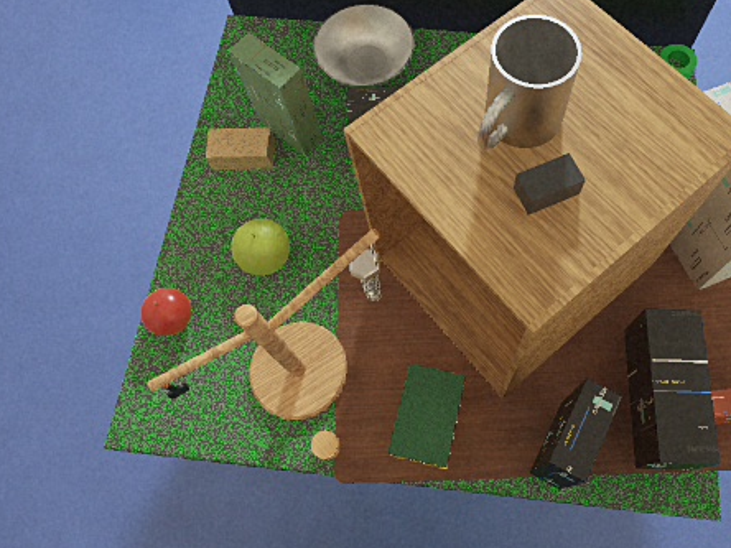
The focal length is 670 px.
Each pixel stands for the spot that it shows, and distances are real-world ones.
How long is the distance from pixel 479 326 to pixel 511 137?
33.6 cm

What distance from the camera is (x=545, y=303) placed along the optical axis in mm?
528

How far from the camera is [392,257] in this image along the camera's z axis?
89.0 centimetres

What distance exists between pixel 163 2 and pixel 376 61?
56.74 inches

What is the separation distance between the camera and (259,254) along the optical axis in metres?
0.853

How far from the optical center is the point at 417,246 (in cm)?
89.2

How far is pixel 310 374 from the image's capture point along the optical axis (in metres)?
0.844

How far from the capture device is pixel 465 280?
869mm

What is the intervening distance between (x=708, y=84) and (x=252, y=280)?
1594 millimetres

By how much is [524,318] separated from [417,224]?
38.0 cm

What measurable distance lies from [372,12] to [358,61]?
7.7 cm

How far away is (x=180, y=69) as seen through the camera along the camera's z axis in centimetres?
206.7

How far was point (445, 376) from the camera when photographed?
0.803 meters

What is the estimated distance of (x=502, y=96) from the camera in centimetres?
50.4

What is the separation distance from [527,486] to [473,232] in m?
0.376

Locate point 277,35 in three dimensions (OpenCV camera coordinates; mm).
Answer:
(-137, -372, 1044)

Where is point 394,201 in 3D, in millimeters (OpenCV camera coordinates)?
(34, -84, 781)

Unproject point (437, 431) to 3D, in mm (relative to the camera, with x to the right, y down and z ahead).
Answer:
(83, 181, 783)
